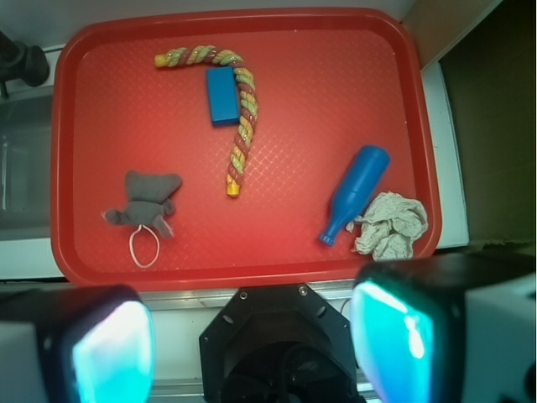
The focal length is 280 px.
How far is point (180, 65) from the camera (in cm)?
30.8
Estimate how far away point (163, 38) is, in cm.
31.1
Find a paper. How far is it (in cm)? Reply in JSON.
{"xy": [391, 224], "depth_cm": 26.9}
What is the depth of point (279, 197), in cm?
29.5
